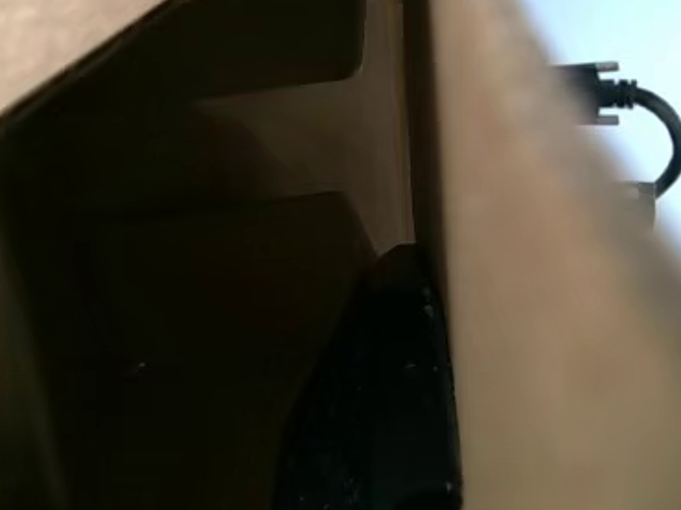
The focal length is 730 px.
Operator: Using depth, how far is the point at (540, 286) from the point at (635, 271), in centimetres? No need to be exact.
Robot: 1 centimetre.
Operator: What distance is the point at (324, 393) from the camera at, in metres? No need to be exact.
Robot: 0.07 metres.
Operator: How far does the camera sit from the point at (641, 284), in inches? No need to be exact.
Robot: 2 inches.
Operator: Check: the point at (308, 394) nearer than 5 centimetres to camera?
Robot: No.
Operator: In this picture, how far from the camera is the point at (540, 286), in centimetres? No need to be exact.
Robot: 6 centimetres.
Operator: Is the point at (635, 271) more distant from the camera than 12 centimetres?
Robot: No.
